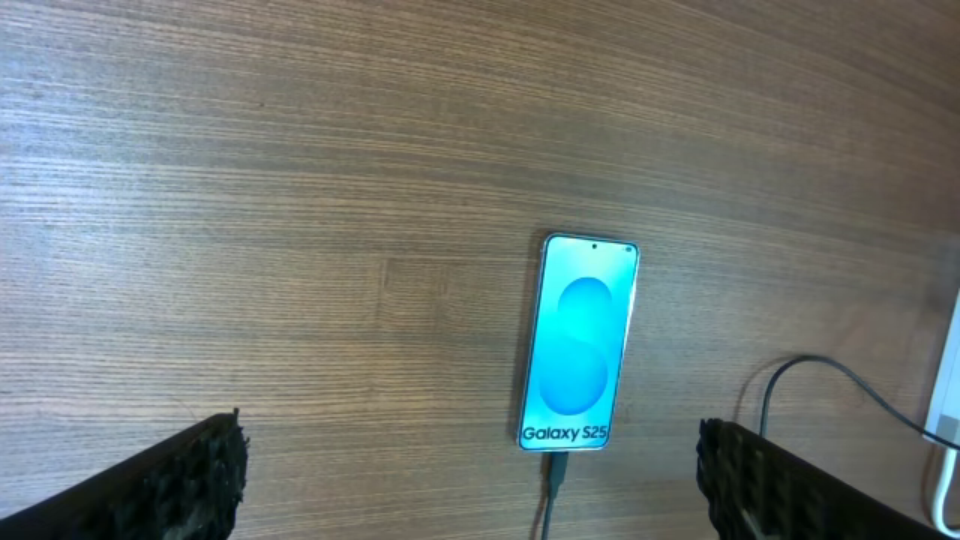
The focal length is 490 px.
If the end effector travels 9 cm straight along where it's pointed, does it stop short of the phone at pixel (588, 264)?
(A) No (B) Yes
(B)
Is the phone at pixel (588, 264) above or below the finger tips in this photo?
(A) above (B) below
(A)
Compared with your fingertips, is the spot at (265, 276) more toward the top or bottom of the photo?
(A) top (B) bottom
(A)
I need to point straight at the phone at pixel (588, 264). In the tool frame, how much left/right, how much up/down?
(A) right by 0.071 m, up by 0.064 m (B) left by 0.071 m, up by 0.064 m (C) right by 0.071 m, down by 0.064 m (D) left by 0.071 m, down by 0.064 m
(C)
